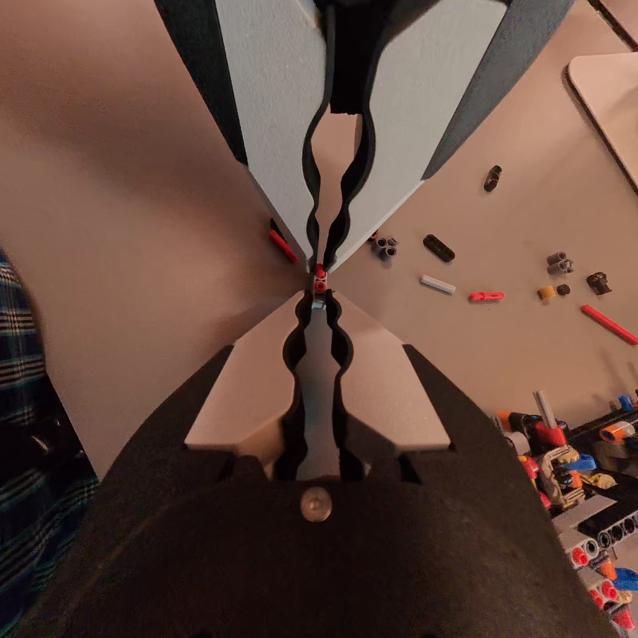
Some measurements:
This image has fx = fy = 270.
Could you tell me how far apart pixel (x=189, y=151) and pixel (x=451, y=204) really are?
A: 527 millimetres
B: 306 millimetres
C: 178 millimetres
D: 103 millimetres
C
Could you tell me how far apart pixel (x=441, y=317) and pixel (x=269, y=354) really are?
A: 123 millimetres
B: 58 millimetres
A
Could you tell me how far apart pixel (x=230, y=415) and pixel (x=368, y=184) really are?
A: 85 millimetres
B: 162 millimetres
A
If you measured from the camera, would pixel (x=230, y=415) or pixel (x=451, y=204) be closer?
A: pixel (x=230, y=415)
B: pixel (x=451, y=204)
A
depth of pixel (x=189, y=151)
A: 1143 millimetres
B: 598 millimetres
C: 163 millimetres
D: 313 millimetres
C
In terms of depth, which comes first from the camera: pixel (x=441, y=317) or pixel (x=269, y=354)?
A: pixel (x=441, y=317)
B: pixel (x=269, y=354)
B
